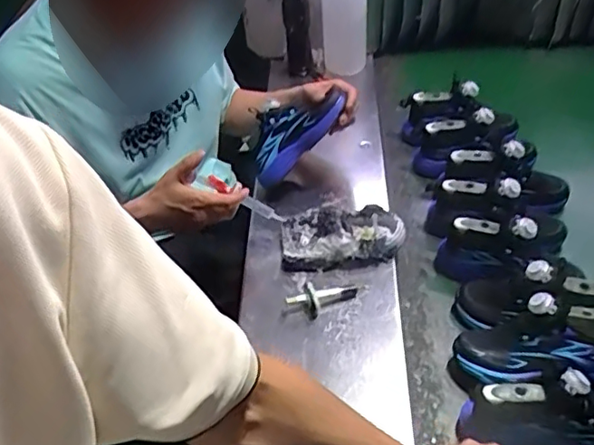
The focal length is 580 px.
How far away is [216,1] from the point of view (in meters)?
1.250

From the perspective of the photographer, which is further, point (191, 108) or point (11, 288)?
point (191, 108)

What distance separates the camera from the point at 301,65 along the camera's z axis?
1.363 metres

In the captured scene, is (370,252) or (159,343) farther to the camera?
(370,252)

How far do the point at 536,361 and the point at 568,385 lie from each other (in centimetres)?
7.3

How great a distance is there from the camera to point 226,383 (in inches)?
14.01

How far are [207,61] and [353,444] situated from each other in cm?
91.5

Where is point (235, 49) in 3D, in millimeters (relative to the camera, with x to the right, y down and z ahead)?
(-150, -425, 1429)

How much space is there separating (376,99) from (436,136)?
27.2cm

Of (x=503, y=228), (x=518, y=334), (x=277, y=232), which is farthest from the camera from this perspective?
(x=277, y=232)

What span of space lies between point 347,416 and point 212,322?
0.165 meters

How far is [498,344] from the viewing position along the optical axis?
786mm

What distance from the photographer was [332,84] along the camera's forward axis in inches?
40.47

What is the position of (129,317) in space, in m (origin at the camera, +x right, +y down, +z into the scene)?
(-0.083, 0.047, 0.288)

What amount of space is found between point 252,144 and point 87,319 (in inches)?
31.81

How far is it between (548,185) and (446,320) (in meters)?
0.296

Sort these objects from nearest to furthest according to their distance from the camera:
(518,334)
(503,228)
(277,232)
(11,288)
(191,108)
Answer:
1. (11,288)
2. (518,334)
3. (503,228)
4. (277,232)
5. (191,108)

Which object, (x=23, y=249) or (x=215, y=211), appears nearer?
(x=23, y=249)

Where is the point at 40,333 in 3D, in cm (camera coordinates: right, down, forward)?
(-10.6, 4.6, 24.0)

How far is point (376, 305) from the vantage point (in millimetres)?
870

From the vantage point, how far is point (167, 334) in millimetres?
315

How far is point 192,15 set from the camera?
1.239 m

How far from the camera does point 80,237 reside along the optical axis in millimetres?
261
